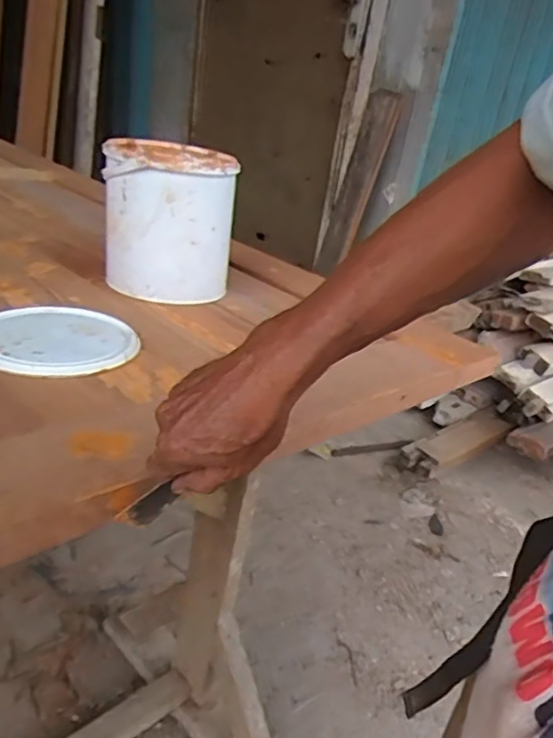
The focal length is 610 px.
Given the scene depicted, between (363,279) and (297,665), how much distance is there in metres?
1.175

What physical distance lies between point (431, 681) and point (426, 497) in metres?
1.537

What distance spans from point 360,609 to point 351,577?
0.118m

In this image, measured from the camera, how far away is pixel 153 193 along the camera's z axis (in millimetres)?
804

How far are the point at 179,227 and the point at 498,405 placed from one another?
1781 millimetres

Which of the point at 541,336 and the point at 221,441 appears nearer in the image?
the point at 221,441

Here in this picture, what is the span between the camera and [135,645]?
1.287 m

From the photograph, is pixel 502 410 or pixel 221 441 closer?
pixel 221 441

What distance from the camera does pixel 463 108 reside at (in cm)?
224.8

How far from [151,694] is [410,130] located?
1801mm

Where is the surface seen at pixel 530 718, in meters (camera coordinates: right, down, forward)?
(0.137, 0.189, 0.305)

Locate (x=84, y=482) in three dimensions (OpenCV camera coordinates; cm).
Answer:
(-14.9, 8.9, 47.5)

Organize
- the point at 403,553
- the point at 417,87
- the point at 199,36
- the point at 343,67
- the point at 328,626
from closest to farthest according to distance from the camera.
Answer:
the point at 328,626 < the point at 403,553 < the point at 417,87 < the point at 343,67 < the point at 199,36

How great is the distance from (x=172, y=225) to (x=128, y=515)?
1.535 ft

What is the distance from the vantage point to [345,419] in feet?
2.118

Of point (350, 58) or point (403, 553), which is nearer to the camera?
point (403, 553)

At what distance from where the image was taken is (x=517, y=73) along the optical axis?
2408mm

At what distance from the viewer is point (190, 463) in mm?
414

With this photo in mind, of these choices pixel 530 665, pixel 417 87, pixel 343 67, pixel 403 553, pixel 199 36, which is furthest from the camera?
pixel 199 36

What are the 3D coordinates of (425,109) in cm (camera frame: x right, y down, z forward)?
(48.6, -83.5, 203.5)

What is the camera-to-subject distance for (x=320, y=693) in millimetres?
1260

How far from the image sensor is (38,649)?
1252 millimetres

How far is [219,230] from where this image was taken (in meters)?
0.863
